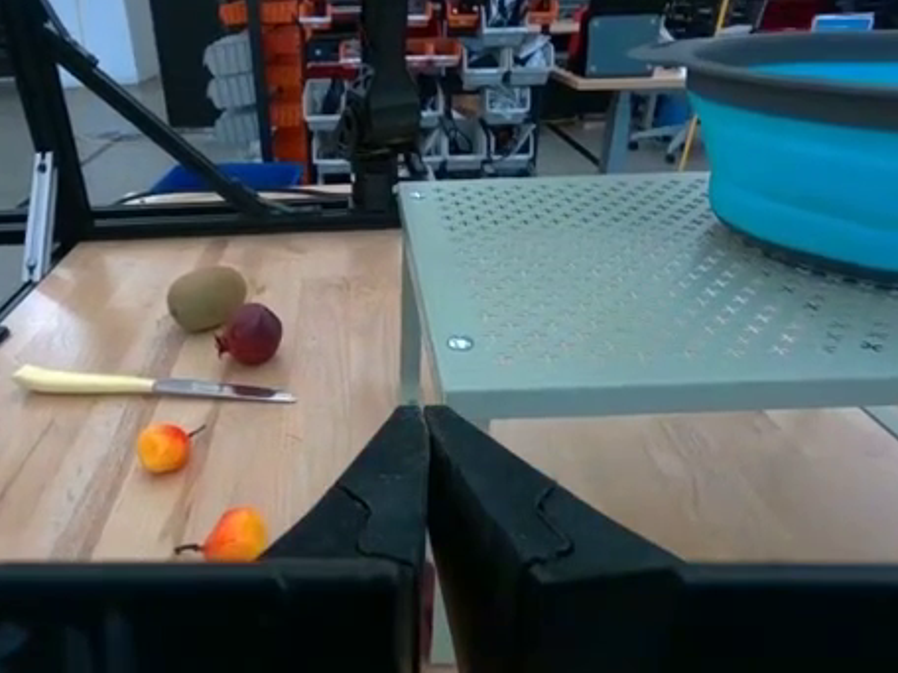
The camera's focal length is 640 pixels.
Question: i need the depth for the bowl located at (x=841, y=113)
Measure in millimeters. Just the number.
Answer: 218

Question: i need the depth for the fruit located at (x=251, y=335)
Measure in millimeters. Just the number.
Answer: 490

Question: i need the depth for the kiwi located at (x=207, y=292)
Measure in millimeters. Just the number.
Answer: 542

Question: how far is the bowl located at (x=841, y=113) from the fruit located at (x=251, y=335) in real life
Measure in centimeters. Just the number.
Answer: 37.9

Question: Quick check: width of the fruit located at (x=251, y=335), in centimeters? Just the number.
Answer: 4.1

